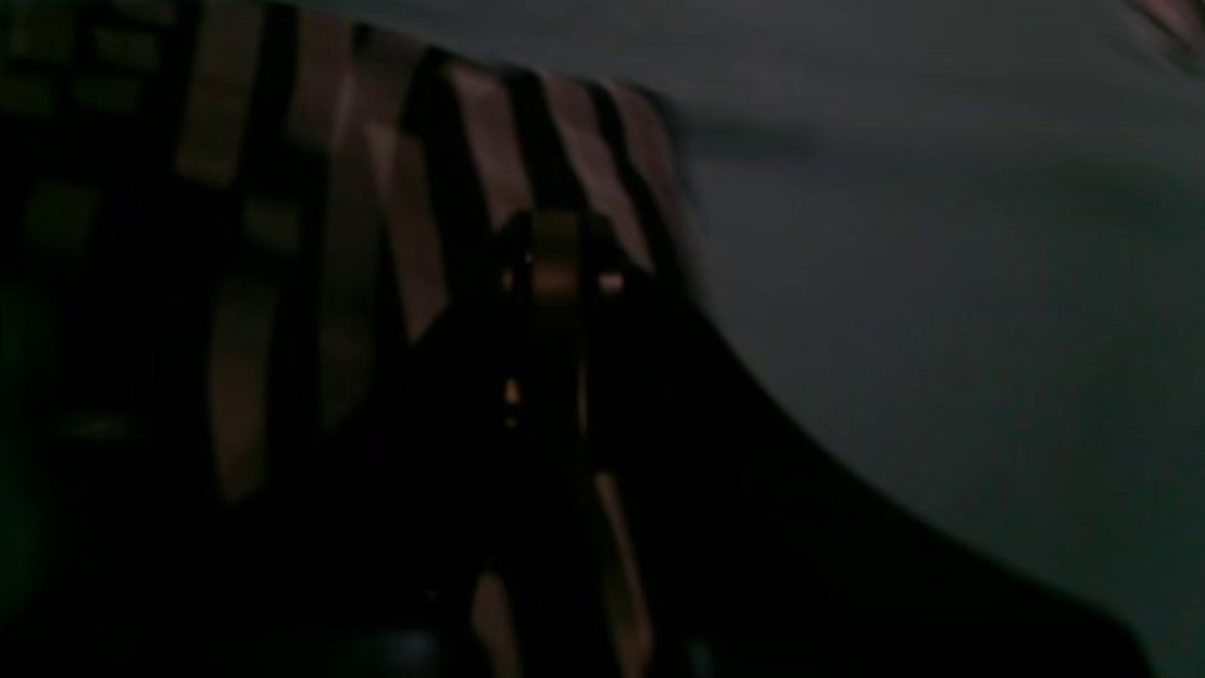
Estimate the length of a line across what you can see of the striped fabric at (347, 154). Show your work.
Real size: about 20.8 cm
Opposite edges: (19, 301), (535, 71)
Size in pixels = sqrt((535 - 19)^2 + (301 - 71)^2) = 565 px
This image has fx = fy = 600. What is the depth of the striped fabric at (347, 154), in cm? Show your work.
Depth = focal length * real size / size in pixels = 600 * 20.8 / 565 = 22.1 cm
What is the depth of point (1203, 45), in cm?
23.6
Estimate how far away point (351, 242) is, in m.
0.210
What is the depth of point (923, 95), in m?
0.235
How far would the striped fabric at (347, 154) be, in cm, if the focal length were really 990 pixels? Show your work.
Depth = focal length * real size / size in pixels = 990 * 20.8 / 565 = 36.4 cm
